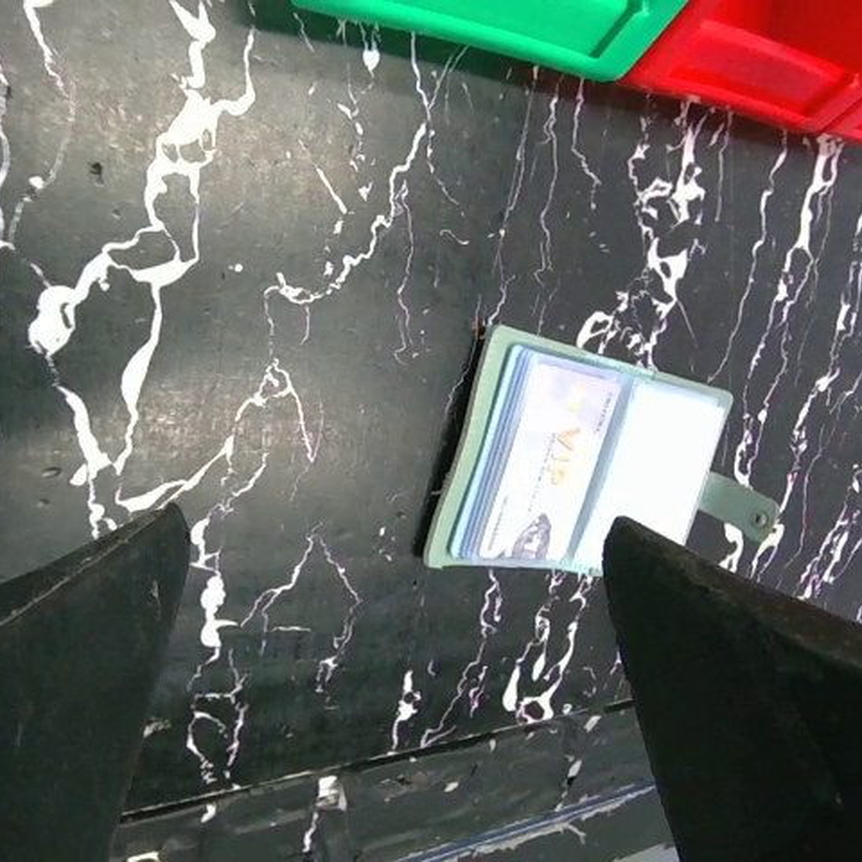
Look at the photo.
the white credit card located at (570, 399) distance from lens:
0.299 m
the white credit card located at (570, 399) estimated length:
0.089 m
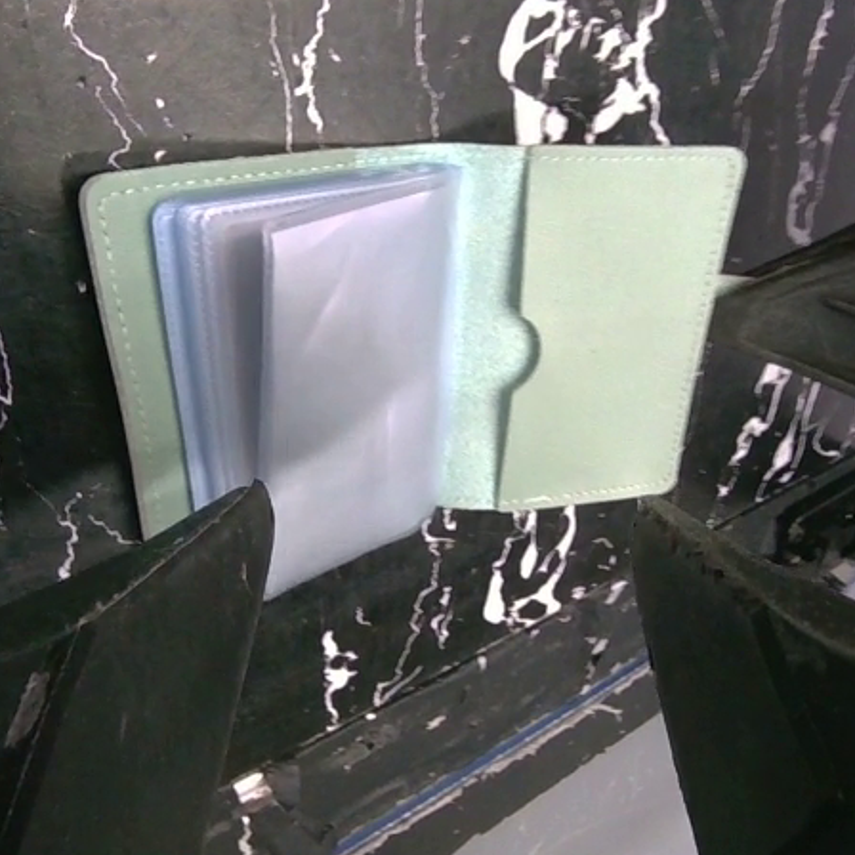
the pale green card holder distance from lens:
0.188 m
the wallet estimated length:
0.149 m
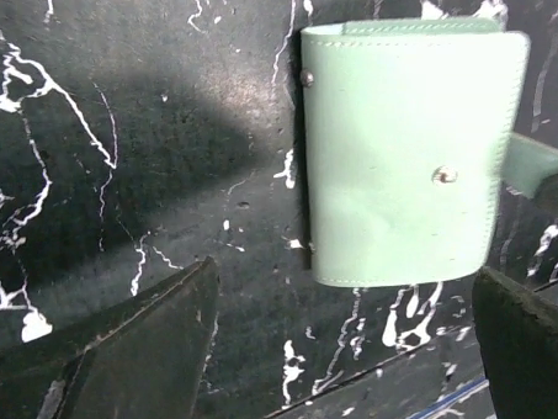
the pale green card holder distance from lens:
0.166 m
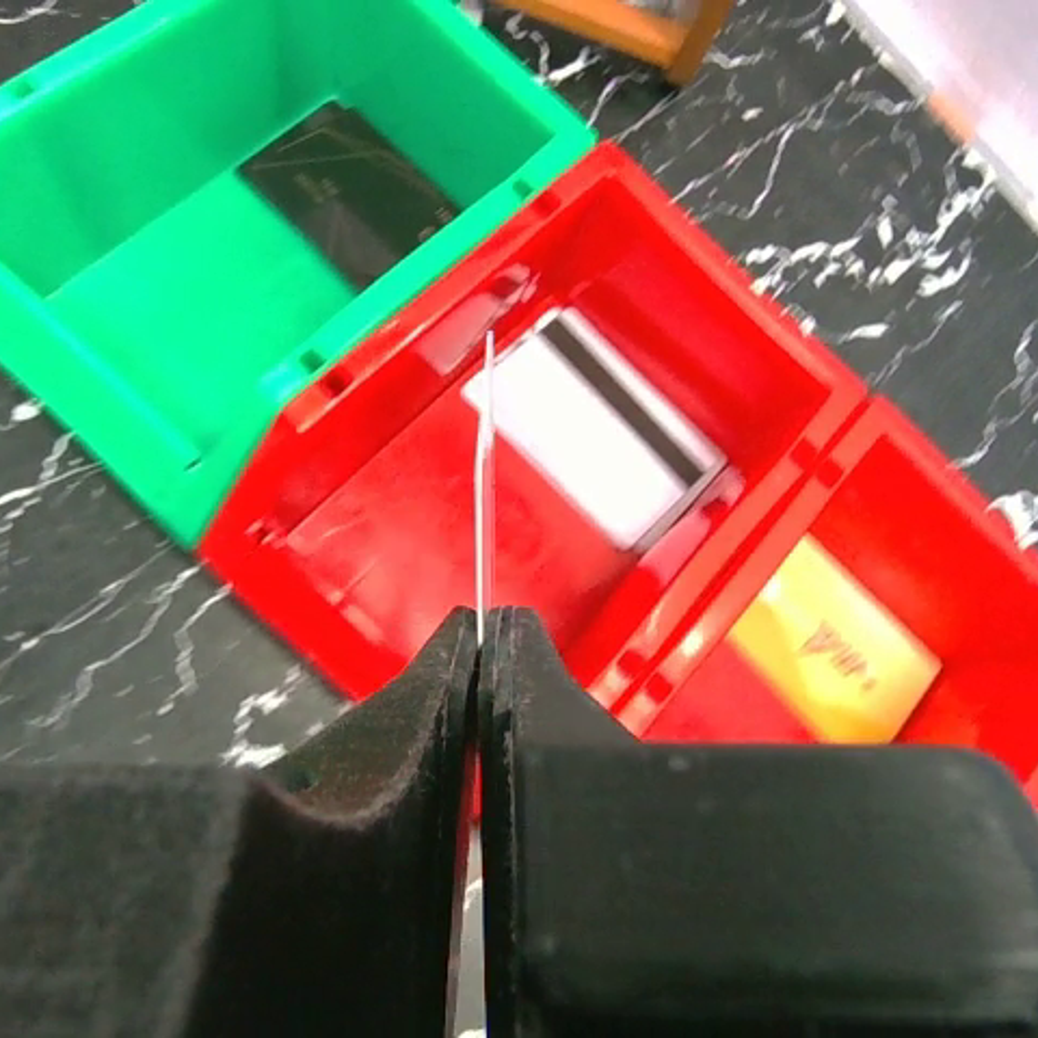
the black VIP card located at (340, 182) distance from lens:
0.333 m
